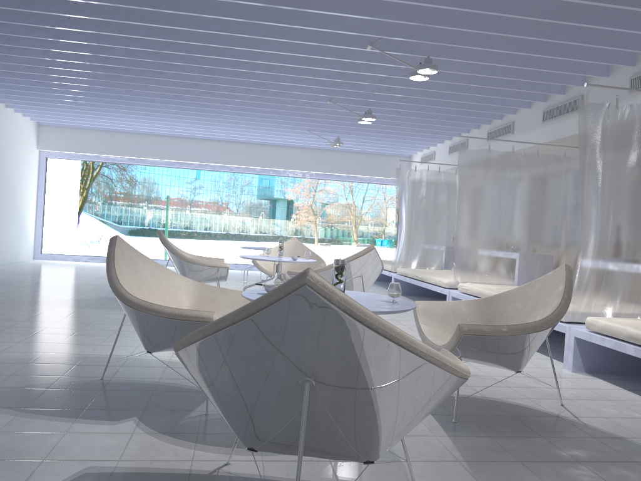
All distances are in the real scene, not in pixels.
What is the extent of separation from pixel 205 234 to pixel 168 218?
2.81 feet

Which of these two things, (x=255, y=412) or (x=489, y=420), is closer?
(x=255, y=412)

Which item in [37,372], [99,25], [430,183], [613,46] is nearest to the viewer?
[37,372]

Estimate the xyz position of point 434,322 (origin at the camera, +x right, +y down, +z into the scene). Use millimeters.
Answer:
(655, 474, 3198)

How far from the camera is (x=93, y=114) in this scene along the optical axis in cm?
883

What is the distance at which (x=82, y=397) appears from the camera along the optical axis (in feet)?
8.52

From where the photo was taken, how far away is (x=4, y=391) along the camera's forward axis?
2.60 meters

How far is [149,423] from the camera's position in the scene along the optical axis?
2323 mm

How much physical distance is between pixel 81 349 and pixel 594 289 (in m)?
3.44

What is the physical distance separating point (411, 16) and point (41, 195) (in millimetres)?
8436

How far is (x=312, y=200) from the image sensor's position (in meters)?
12.6

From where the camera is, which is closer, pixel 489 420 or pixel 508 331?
pixel 508 331

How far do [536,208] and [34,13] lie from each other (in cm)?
528

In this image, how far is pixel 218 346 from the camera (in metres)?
1.41

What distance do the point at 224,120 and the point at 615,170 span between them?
20.5 feet

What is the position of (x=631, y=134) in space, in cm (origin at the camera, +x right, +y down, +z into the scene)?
(216, -73, 385)

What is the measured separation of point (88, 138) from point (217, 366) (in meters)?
9.84

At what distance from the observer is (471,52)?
497 centimetres

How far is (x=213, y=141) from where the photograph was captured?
414 inches

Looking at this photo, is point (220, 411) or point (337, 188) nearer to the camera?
point (220, 411)

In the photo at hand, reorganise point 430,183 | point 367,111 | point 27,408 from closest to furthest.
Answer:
point 27,408
point 367,111
point 430,183

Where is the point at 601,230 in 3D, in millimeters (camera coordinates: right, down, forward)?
(1923, -71, 3803)

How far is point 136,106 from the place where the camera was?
7916mm
